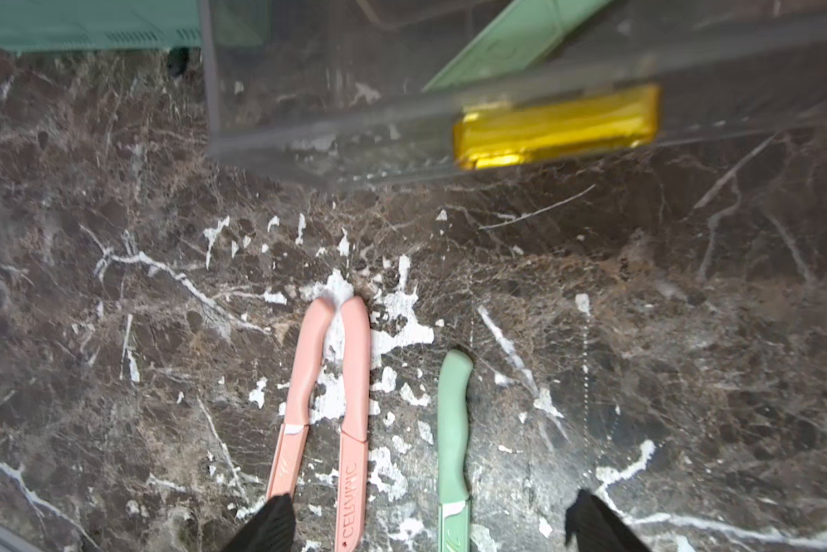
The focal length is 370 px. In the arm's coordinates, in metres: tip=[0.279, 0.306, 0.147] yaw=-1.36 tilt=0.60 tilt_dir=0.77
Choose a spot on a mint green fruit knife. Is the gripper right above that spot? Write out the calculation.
Mint green fruit knife: at (454, 511)
Spot straight below the gripper: (510, 404)
Gap right in the picture ≈ -0.034 m
Gap up in the picture ≈ -0.063 m
Picture right, in the arm's axes = (cos(yaw), sin(yaw)) = (cos(-1.36), sin(-1.36)) = (0.209, -0.978)
Picture up, in the arm's axes = (-sin(yaw), cos(yaw)) = (0.978, 0.209)
Move = gap right · picture right + gap up · picture up = -0.034 · (0.209, -0.978) + (-0.063) · (0.978, 0.209) = (-0.069, 0.020) m
New position = tip + move = (0.279, 0.306) + (-0.069, 0.020) = (0.210, 0.326) m
Distance to move = √((-0.069)² + 0.020²) = 0.072 m
Lined up (within 0.02 m)? 0.072 ≥ 0.02, so no
